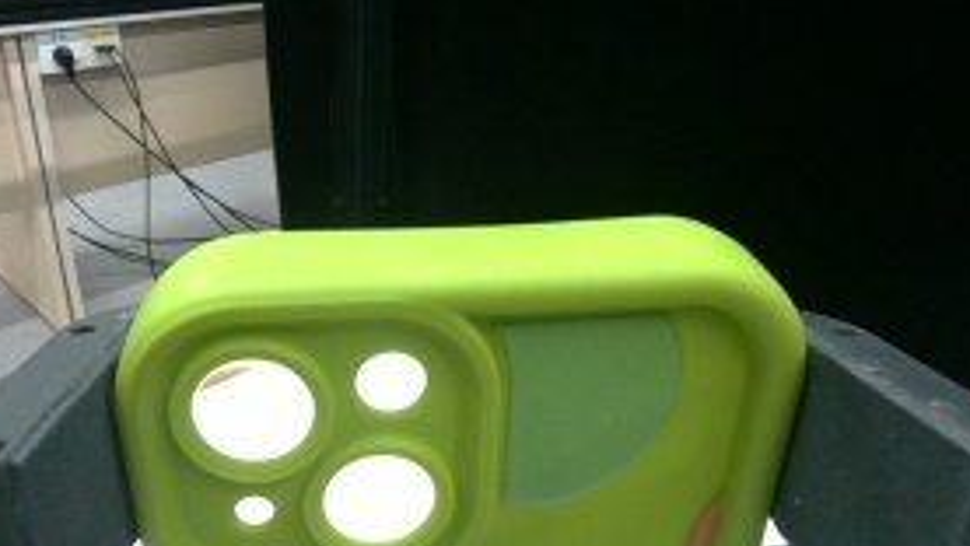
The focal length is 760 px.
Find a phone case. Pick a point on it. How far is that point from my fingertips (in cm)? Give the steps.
Where the fingertips would meet: at (451, 346), depth ≈ 11.4 cm
Phone case: at (453, 418), depth ≈ 8.3 cm
Forward = object depth − fingertip depth = 8.3 − 11.4 = -3.1 cm
Right of the fingertips ≈ -0.2 cm
Down from the fingertips ≈ 0.6 cm
Total distance = √(forward² + right² + down²) = √((-3.1)² + (-0.2)² + 0.6²) = 3.2 cm
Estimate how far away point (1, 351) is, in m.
1.735
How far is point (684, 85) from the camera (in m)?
1.067
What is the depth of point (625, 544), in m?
0.091
